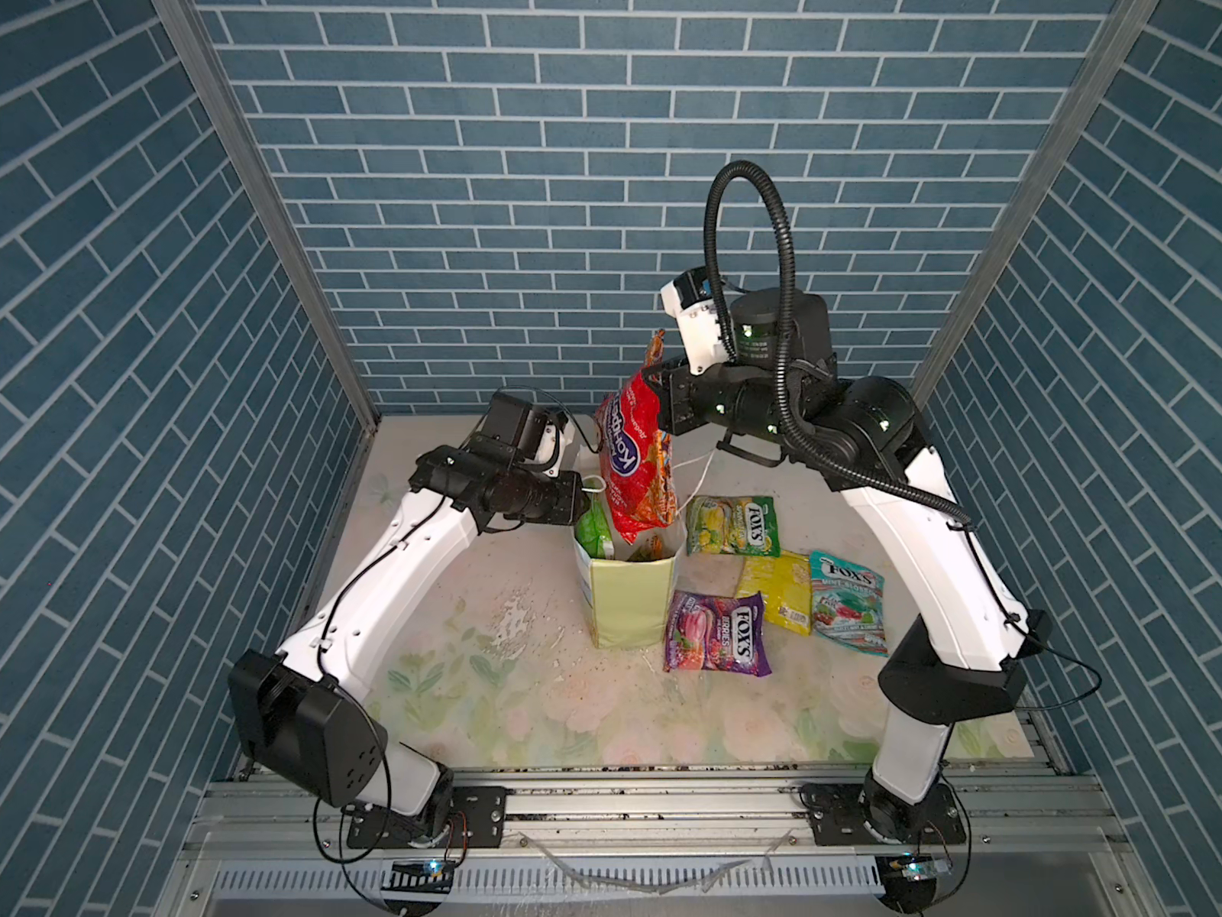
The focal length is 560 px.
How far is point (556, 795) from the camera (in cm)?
78.7
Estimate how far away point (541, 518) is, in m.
0.693
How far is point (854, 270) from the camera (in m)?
1.007
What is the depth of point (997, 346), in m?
0.984
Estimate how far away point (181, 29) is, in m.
0.710
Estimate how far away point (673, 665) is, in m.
0.877
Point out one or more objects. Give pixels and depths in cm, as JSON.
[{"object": "purple Fox's candy packet", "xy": [703, 633], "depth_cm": 88.0}, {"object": "teal Fox's candy packet", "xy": [849, 614], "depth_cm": 89.5}, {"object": "aluminium mounting rail", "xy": [574, 842], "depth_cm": 74.5}]
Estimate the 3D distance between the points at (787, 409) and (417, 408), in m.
1.021
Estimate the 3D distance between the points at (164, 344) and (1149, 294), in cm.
122.8
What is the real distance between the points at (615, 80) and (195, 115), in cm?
57.0
